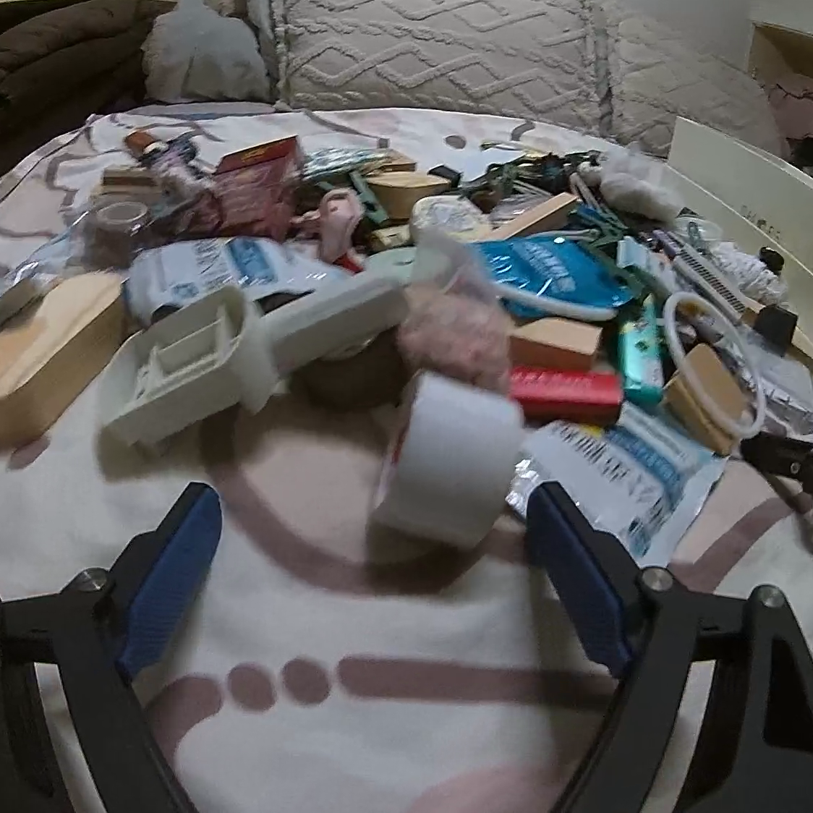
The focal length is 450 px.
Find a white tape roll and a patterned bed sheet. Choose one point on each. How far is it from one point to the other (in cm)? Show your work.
White tape roll: at (448, 468), depth ≈ 9.9 cm
Patterned bed sheet: at (396, 674), depth ≈ 8.9 cm
Gap in the image plane ≈ 5.2 cm
Depth gap = 9.9 - 8.9 = 1.0 cm
Distance = √(gap in the image plane² + depth gap²) = √(5.2² + 1.0²) = 5.3 cm
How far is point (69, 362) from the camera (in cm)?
13.8
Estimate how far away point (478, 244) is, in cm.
21.4
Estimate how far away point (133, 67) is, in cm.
63.1
